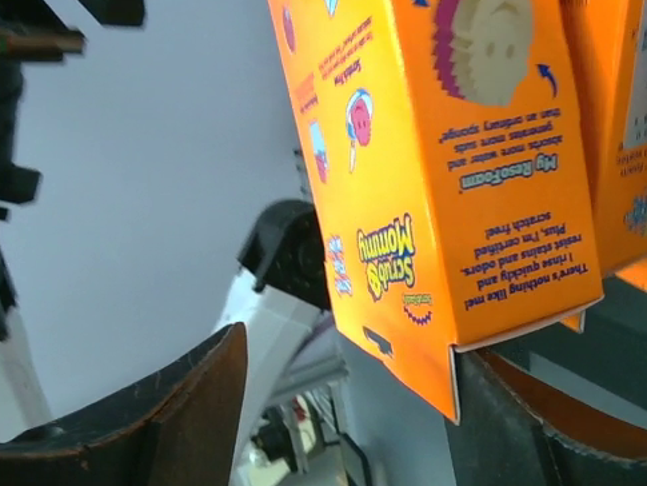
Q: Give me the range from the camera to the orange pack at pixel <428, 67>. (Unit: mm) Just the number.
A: 104
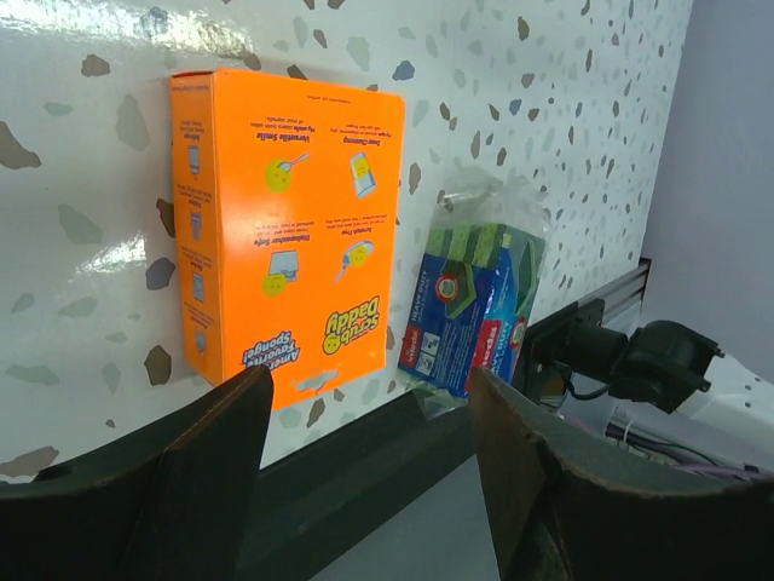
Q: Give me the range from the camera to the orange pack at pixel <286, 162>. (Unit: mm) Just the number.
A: 197
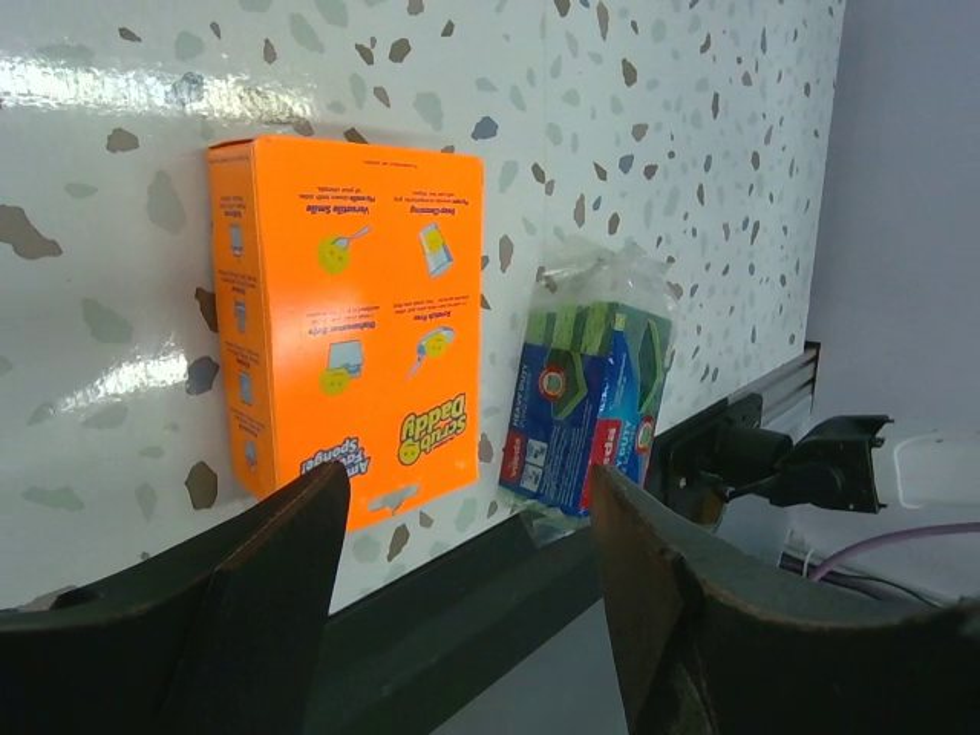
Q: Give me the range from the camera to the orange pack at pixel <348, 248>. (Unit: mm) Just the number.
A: 217
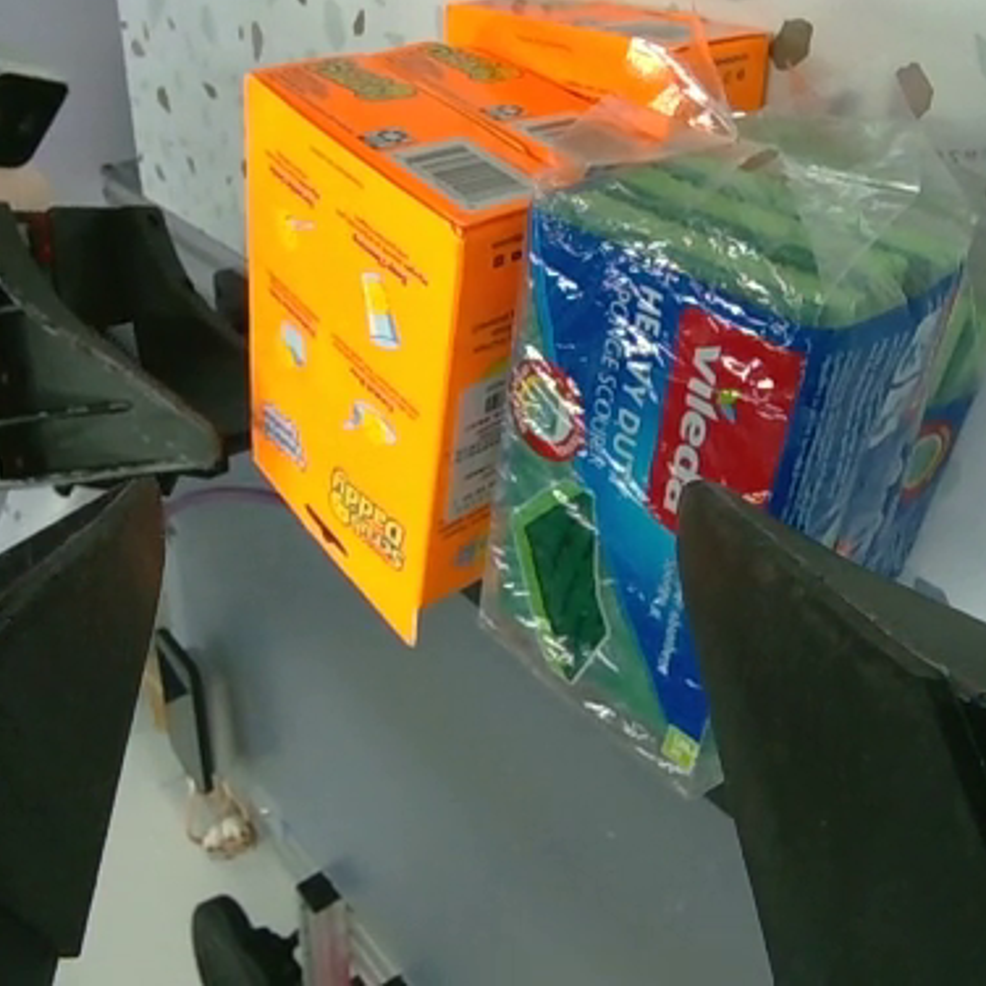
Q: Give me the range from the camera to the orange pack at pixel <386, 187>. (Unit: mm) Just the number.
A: 249
